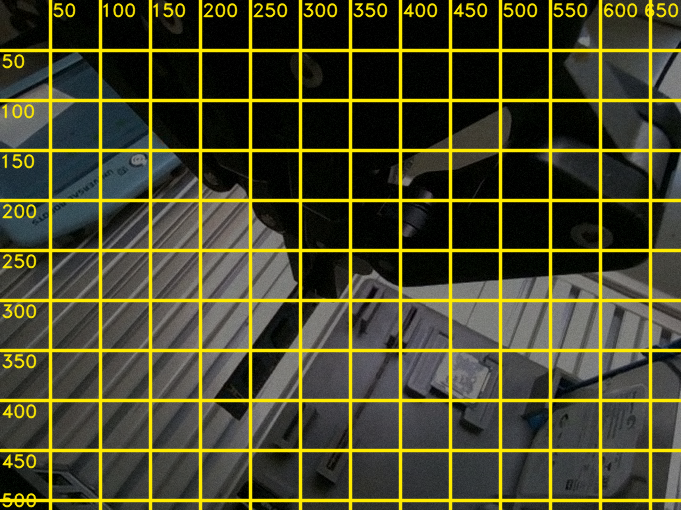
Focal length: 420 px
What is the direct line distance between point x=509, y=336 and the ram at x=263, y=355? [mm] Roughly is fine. 279 millimetres
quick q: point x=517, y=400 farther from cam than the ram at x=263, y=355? yes
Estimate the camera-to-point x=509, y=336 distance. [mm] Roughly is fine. 357 millimetres
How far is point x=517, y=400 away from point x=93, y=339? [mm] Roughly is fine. 347 millimetres
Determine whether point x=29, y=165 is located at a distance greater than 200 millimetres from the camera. yes
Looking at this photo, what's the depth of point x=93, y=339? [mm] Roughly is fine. 347 millimetres
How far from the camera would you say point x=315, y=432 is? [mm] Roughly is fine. 310 millimetres
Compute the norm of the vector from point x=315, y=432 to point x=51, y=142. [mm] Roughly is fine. 374 millimetres
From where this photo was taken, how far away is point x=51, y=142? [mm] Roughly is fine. 411 millimetres
